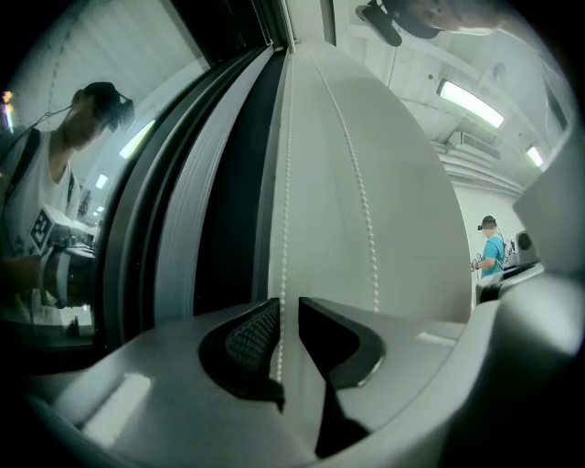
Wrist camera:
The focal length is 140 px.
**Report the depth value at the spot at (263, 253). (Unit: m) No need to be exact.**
approximately 0.12 m

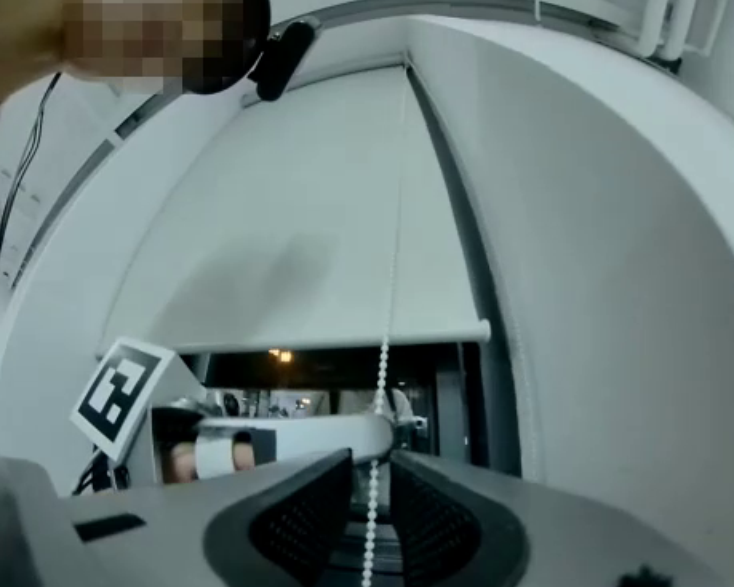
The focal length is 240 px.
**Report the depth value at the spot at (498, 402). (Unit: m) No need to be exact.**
approximately 0.21 m

